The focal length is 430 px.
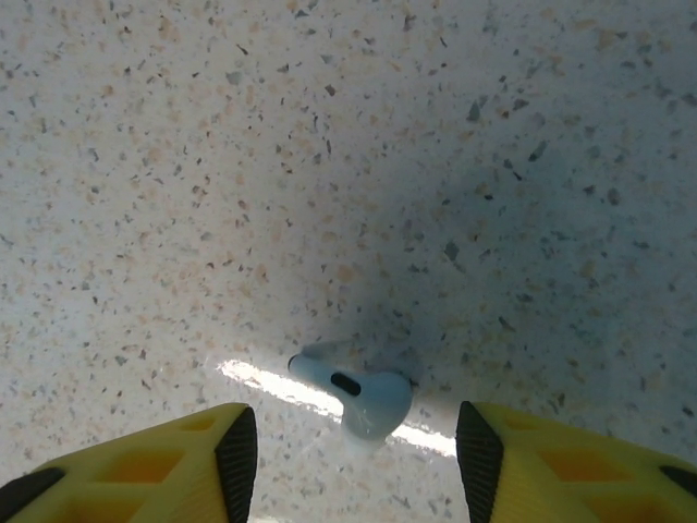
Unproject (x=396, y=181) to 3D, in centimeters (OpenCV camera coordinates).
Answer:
(1.1, -2.0, 10.2)

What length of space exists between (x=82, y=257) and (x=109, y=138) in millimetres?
39

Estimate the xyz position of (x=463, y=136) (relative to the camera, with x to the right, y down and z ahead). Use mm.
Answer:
(25, -29, 96)

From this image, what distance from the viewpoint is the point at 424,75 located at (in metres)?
0.096

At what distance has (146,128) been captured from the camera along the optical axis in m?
0.122

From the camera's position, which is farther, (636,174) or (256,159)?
(256,159)

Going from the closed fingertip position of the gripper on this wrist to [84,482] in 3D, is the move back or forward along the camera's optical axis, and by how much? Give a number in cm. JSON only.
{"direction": "back", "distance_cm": 3.4}

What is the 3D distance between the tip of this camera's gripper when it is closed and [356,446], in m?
0.026

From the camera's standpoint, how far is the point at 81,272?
0.137m

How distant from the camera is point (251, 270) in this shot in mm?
117

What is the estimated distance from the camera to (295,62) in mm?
105

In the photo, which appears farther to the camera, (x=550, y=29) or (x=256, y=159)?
(x=256, y=159)

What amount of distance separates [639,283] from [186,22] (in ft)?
0.419

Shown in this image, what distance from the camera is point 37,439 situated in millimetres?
156

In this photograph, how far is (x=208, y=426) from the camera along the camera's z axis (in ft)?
0.258

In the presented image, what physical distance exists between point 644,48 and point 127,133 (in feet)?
0.425

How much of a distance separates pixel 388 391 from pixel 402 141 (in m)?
0.059

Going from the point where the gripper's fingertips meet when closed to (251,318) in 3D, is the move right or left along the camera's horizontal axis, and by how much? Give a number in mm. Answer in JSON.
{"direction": "left", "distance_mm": 29}

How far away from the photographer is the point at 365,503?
0.116m

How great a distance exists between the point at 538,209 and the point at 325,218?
5.0 cm

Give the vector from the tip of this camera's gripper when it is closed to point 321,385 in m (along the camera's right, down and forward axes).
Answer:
(-0.009, -0.002, 0.022)

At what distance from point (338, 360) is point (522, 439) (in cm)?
5.3

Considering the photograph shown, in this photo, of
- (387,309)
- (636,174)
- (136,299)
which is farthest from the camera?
(136,299)

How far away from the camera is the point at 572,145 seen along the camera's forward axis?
0.292ft

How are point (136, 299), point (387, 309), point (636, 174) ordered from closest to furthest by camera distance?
point (636, 174) < point (387, 309) < point (136, 299)

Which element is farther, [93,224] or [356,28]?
[93,224]

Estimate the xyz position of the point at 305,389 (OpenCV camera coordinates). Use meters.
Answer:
(-0.012, 0.034, 0.117)
